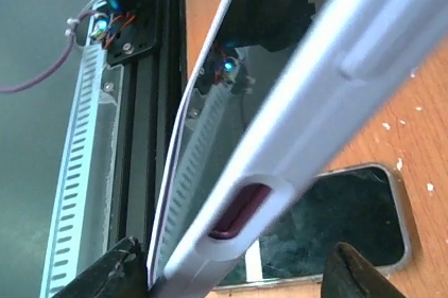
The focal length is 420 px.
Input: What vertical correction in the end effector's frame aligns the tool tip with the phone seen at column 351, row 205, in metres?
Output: down: 0.117 metres
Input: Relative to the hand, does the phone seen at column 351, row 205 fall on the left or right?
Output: right
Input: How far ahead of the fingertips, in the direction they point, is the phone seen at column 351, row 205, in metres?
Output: 0.159 metres
